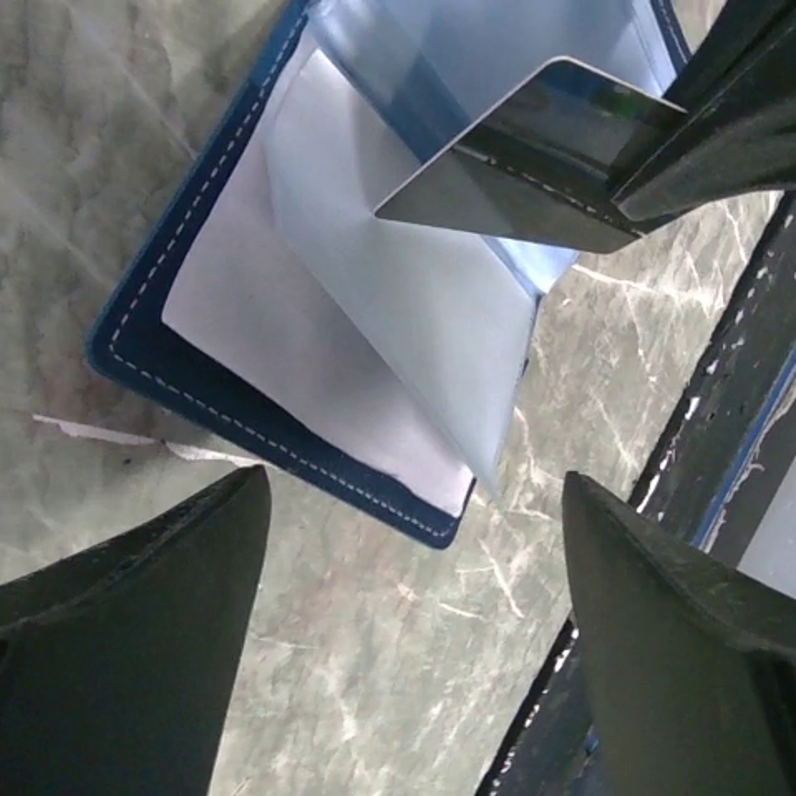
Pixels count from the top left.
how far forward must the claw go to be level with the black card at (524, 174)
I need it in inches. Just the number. 2.1
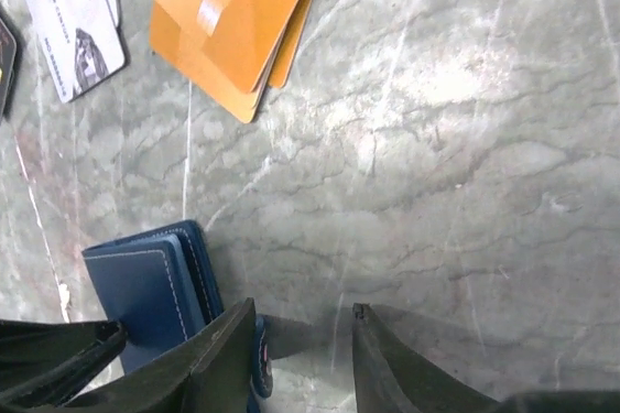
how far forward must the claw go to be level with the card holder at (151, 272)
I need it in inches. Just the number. 1.3
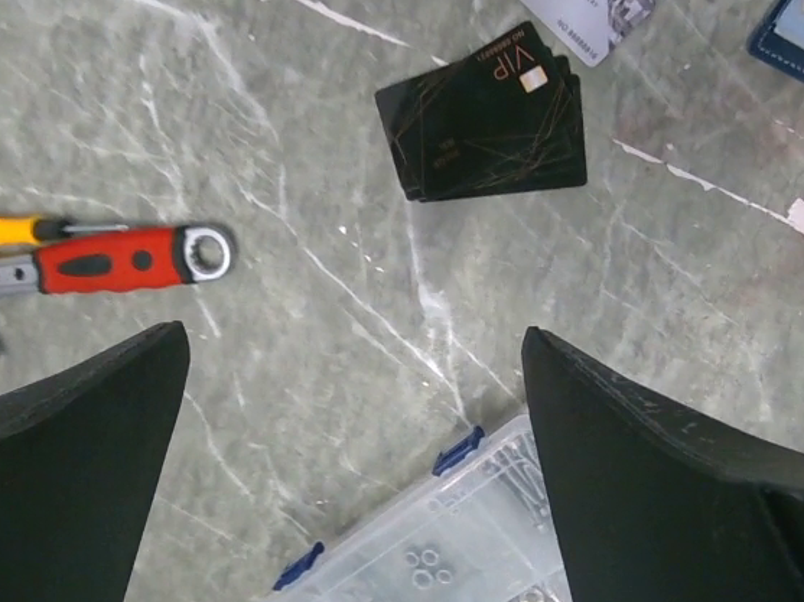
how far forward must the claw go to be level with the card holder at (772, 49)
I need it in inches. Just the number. 6.6
